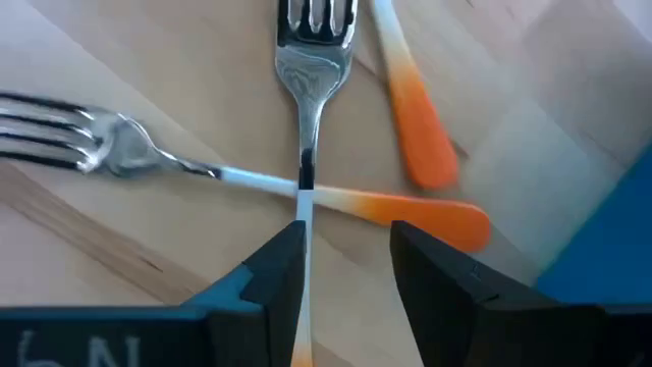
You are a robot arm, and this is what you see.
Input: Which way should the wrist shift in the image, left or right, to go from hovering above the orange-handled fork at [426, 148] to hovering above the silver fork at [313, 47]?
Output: left
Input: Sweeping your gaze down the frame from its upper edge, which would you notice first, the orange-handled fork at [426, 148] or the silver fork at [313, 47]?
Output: the silver fork
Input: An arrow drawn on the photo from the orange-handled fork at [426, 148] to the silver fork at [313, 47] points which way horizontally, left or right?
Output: left
